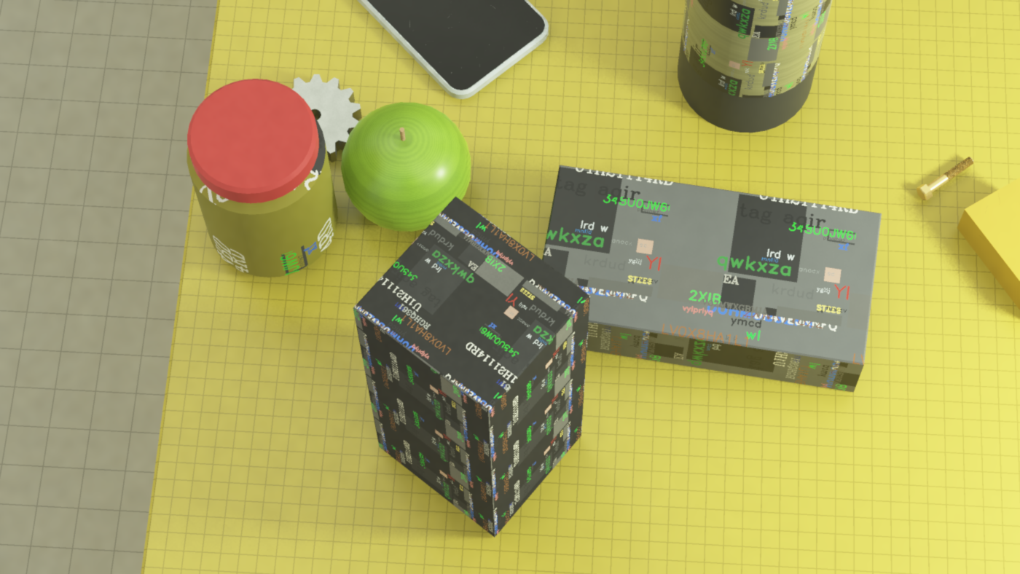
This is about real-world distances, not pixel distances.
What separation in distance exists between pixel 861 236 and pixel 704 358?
10.4 centimetres

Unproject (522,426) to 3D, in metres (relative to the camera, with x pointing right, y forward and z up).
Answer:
(0.006, 1.017, -0.065)

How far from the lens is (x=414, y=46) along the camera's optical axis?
4.022ft

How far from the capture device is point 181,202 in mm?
1941

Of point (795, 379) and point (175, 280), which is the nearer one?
point (795, 379)

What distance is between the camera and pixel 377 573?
1111mm

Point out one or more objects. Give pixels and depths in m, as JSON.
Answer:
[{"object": "bolt", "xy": [943, 179], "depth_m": 1.192}]

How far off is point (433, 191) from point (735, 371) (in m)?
0.185

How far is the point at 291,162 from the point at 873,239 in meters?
0.307

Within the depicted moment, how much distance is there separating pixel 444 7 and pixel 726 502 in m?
0.328

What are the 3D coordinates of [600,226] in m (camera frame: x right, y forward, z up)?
(0.048, 1.144, 0.032)

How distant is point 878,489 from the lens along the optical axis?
1.126 m

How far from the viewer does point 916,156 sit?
3.952 feet

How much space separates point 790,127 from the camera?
1.213m

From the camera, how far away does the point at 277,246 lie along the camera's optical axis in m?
1.138

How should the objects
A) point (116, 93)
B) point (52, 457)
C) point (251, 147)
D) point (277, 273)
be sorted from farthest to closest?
point (116, 93) → point (52, 457) → point (277, 273) → point (251, 147)

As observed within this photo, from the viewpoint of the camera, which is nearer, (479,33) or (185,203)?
(479,33)

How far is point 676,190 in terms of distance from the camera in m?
1.152
